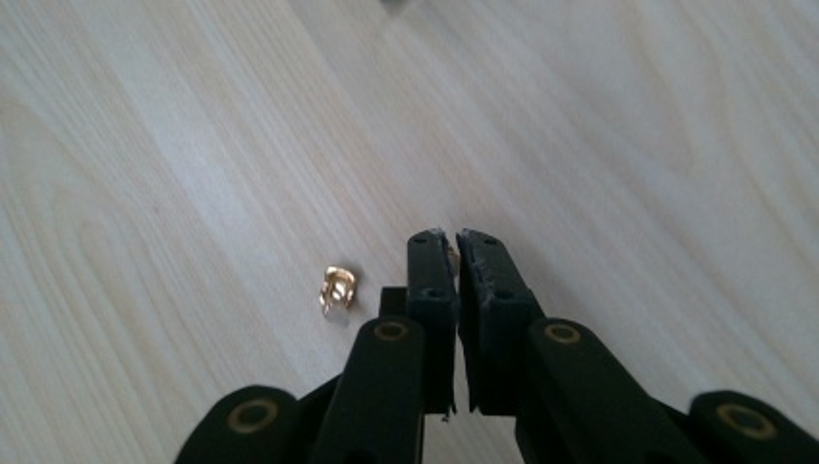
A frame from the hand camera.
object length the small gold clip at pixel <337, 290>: 0.016 metres
